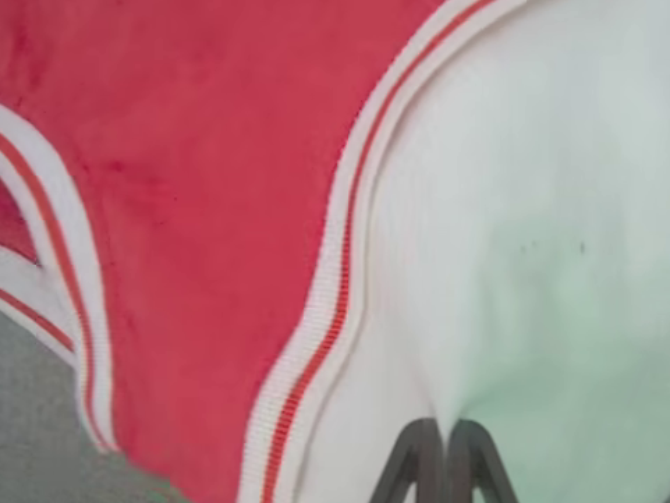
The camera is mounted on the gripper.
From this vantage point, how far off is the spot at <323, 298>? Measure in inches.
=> approximately 6 inches
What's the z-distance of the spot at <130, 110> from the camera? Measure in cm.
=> approximately 21 centimeters
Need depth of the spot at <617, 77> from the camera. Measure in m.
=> approximately 0.15 meters
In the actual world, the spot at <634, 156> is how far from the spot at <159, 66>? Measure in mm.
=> approximately 132 millimeters
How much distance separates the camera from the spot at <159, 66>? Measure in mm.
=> approximately 206 millimeters
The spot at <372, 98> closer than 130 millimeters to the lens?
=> nope
